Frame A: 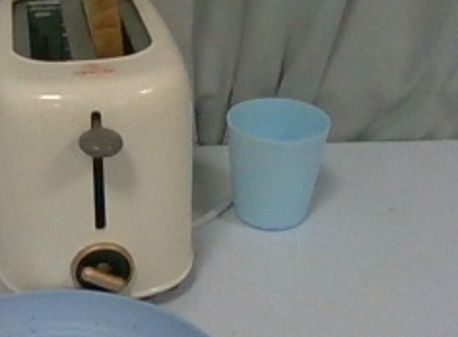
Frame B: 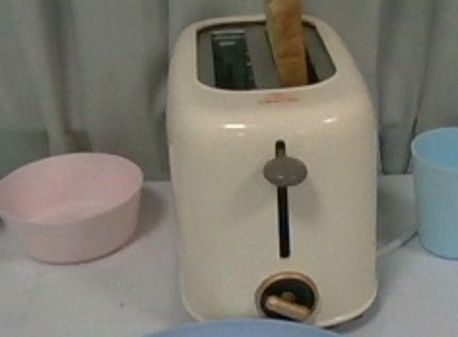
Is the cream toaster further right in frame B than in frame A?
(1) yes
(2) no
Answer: 1
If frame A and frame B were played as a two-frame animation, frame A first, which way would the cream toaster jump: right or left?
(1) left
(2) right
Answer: 2
